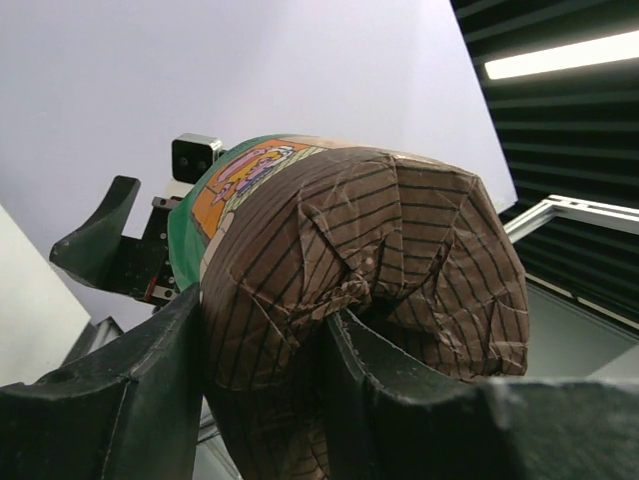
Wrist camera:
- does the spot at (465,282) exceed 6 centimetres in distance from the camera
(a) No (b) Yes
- b
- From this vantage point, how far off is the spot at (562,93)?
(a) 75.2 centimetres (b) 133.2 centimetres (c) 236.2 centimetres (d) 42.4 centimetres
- c
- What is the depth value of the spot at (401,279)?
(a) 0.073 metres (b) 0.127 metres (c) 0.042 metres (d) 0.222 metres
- b
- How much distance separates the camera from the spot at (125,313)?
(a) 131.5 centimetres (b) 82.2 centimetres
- b
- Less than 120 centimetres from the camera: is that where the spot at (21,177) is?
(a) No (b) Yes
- b
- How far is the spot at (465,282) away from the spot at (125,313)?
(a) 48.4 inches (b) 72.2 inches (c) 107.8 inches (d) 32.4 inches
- d
